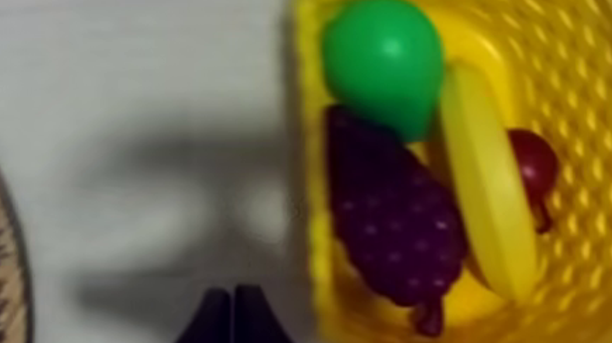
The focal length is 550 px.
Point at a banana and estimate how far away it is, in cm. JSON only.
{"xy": [490, 183], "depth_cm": 25.3}
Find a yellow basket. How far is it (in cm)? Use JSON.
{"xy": [609, 127], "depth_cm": 24.6}
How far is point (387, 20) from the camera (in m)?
0.255
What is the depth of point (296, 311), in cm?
29.9
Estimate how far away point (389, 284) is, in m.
0.252
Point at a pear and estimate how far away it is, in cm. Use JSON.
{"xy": [384, 58], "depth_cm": 25.7}
